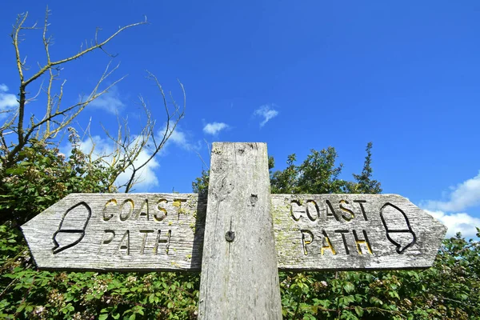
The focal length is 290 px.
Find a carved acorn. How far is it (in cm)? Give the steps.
Pixel: (71, 227)
Endpoints: (54, 254), (86, 204)
Span in pixels = sqrt((86 - 54)^2 + (254 - 204)^2) = 59 px
True span ≈ 11.0 cm
Distance from the camera = focal length * true span / span in pixels = 290 * 11.0 / 59 = 54.1 cm
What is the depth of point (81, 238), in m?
0.53
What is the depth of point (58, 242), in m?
0.53
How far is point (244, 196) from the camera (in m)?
0.51
